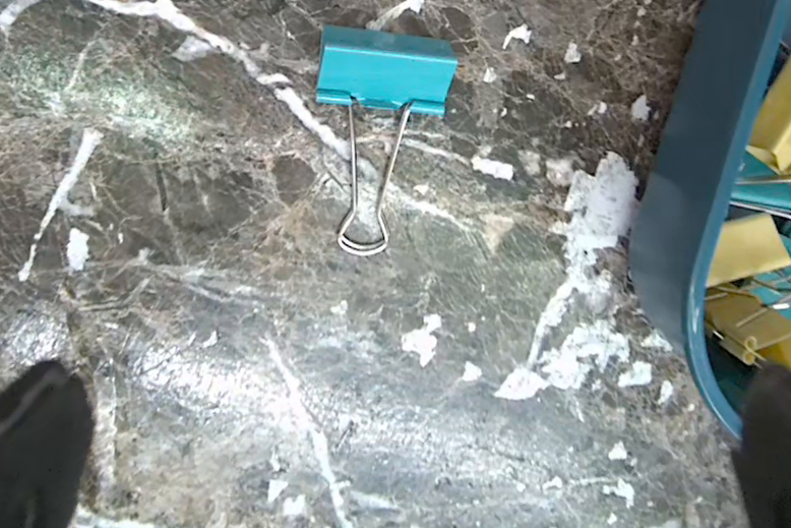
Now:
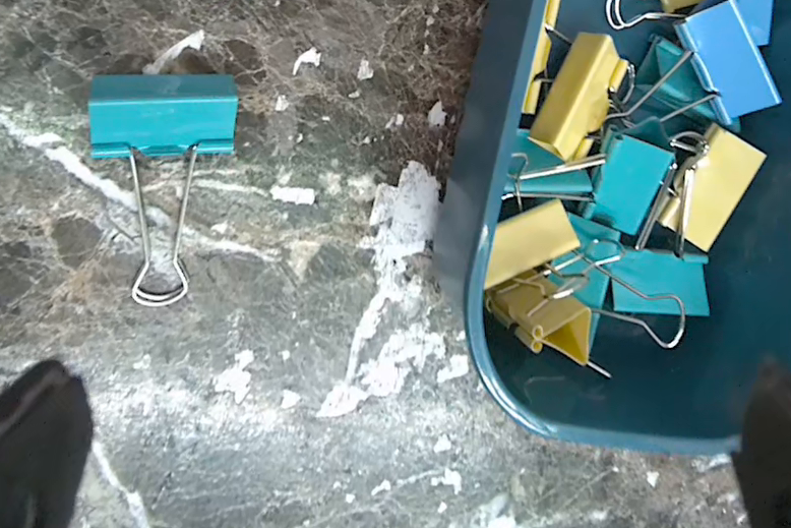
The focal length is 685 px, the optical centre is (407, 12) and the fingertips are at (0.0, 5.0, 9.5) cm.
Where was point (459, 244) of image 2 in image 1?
[667, 242]
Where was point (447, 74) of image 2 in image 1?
[654, 68]
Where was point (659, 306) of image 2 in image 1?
out of view
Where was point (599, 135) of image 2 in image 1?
out of view
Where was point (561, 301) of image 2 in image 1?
[776, 316]
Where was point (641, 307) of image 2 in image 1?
out of view
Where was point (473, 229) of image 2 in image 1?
[692, 226]
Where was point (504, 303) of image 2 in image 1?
[710, 311]
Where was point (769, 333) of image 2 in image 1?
out of view
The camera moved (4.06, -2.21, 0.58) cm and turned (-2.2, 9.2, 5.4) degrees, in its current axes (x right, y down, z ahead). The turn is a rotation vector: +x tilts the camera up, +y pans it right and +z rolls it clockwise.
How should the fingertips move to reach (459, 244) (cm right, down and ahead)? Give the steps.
Same point in image 1: (667, 242)
Lens distortion: small
Corrected for the turn = (667, 242) rotated by (2.2, -9.2, -5.4) degrees = (563, 184)
Disparity in x = 563 - 459 = 104 px
Pixels from centre = 563 - 407 = 156 px
Depth = (focal length * move right - pixels from centre * move ahead) / disparity = (685 * 4.06 - 156 * 0.58) / 104 = (2781.1 - 90.48) / 104 = 2690.62 / 104 = 25.9 cm
Right of the camera ≈ 2.0 cm
Down from the camera ≈ 8.2 cm
From the fingertips = (right, down, depth) - fingertips = (2.0, 8.2, 25.9) - (0.0, 5.0, 9.5) = (2.0, 3.2, 16.4) cm
Between the fingers? no
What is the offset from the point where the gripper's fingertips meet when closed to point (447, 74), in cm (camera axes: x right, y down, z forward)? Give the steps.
Same point in image 1: (654, 68)
Lens distortion: small
Corrected for the turn = (654, 68) rotated by (2.2, -9.2, -5.4) degrees = (538, 22)
Disparity in x = 538 - 447 = 91 px
Pixels from centre = 538 - 407 = 131 px
Depth = (focal length * move right - pixels from centre * move ahead) / disparity = (685 * 4.06 - 131 * 0.58) / 91 = (2781.1 - 75.98) / 91 = 2705.12 / 91 = 29.7 cm
Right of the camera ≈ 1.8 cm
Down from the camera ≈ 2.5 cm
From the fingertips = (right, down, depth) - fingertips = (1.8, 2.5, 29.7) - (0.0, 5.0, 9.5) = (1.8, -2.5, 20.2) cm
Between the fingers? no
